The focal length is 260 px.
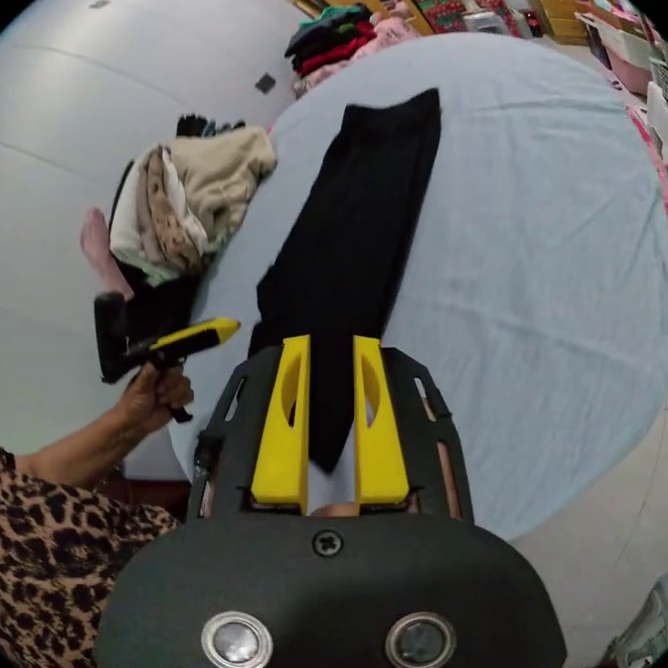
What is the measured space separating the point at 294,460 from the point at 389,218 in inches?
12.64

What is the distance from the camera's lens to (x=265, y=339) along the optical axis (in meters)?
0.399

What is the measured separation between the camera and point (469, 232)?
0.252m

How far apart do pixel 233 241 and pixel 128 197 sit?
31.9cm

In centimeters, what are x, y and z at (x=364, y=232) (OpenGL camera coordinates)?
(4.2, 13.8, -33.3)

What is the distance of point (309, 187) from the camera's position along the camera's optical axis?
0.478 metres

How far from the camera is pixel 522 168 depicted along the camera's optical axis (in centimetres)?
21.9

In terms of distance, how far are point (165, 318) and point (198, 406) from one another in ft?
1.001

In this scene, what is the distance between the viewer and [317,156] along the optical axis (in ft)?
1.649

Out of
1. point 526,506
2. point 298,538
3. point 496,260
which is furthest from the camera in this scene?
point 496,260

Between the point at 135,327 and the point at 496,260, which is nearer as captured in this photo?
the point at 496,260

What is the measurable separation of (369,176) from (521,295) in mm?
288

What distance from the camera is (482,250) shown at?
23.7 cm

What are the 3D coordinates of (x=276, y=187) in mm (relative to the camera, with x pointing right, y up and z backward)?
(-143, 374, -583)

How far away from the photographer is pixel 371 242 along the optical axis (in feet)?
1.053

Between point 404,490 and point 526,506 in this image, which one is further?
point 526,506

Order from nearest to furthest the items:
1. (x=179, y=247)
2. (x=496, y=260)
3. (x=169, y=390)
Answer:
(x=496, y=260)
(x=169, y=390)
(x=179, y=247)

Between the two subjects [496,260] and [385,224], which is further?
[385,224]

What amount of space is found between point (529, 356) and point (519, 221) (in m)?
0.143

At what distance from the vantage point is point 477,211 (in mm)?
249

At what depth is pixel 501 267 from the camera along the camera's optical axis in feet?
0.726

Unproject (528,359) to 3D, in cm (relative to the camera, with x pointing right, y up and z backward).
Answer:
(17.1, -1.9, -18.7)

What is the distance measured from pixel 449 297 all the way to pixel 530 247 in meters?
0.101
